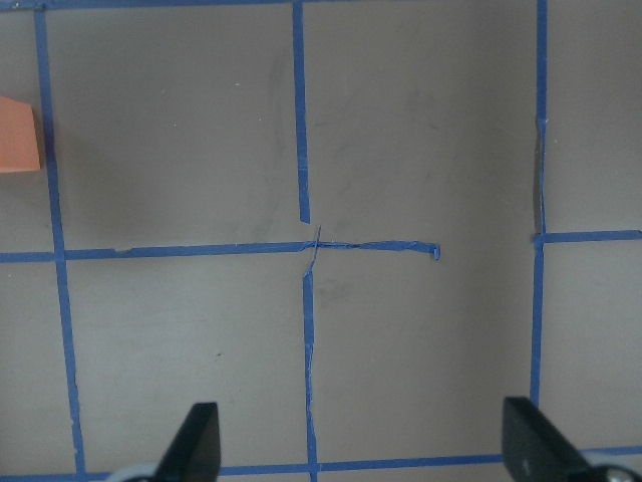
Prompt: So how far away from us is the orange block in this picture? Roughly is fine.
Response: ~42 cm.

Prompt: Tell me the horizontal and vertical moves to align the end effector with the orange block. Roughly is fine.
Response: 29 cm to the left, 12 cm up.

